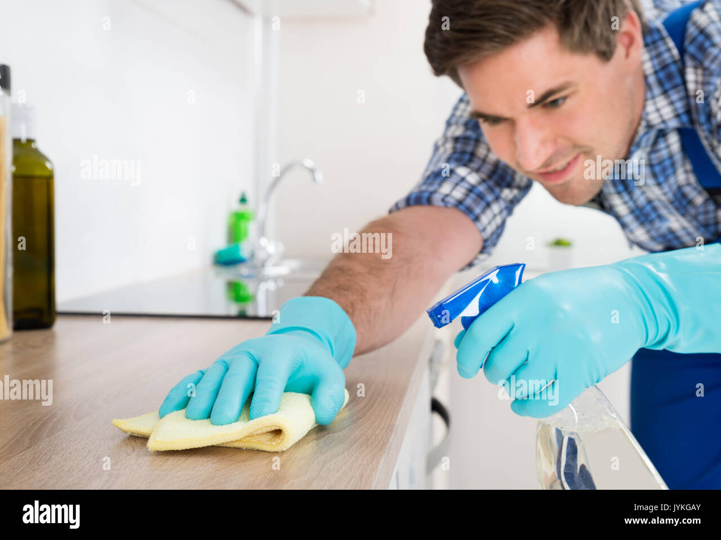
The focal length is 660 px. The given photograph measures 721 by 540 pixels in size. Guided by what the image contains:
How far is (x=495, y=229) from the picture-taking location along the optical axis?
123 cm

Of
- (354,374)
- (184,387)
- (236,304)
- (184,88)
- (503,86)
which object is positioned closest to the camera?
(184,387)

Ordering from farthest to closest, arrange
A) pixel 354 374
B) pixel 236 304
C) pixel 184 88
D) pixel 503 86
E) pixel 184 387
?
pixel 184 88
pixel 236 304
pixel 503 86
pixel 354 374
pixel 184 387

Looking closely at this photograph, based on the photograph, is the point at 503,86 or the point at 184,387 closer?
the point at 184,387

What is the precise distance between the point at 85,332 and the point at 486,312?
2.11 ft

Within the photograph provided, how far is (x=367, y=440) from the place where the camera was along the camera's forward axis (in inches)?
22.2

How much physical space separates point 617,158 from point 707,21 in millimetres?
260

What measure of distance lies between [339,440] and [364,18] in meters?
1.92

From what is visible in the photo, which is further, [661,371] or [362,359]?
[661,371]

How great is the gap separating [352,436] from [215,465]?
12 cm

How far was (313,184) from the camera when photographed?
228 cm

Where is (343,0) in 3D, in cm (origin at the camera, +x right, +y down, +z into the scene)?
(-5, -82, 201)

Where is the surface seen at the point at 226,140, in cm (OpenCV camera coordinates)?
(-43, -41, 211)

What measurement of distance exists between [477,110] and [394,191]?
44.0 inches

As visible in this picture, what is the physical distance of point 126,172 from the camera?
1495mm

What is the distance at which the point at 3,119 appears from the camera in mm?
889

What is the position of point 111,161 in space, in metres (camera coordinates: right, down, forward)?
(-0.54, -0.24, 1.43)

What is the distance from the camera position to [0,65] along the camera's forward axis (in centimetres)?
90

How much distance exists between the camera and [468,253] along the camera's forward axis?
1.18 meters

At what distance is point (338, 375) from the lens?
2.13 ft

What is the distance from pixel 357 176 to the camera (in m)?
2.26
